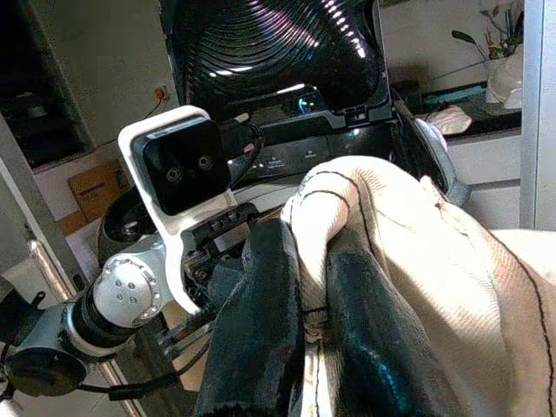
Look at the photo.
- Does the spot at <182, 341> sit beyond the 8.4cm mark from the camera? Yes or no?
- yes
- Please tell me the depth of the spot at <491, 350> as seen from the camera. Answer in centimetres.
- approximately 8.9cm
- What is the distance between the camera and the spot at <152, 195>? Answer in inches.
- approximately 6.6in
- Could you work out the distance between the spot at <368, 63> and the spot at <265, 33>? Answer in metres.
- approximately 0.219m
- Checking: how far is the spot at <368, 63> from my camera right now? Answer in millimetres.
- approximately 705mm
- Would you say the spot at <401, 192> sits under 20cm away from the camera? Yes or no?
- yes
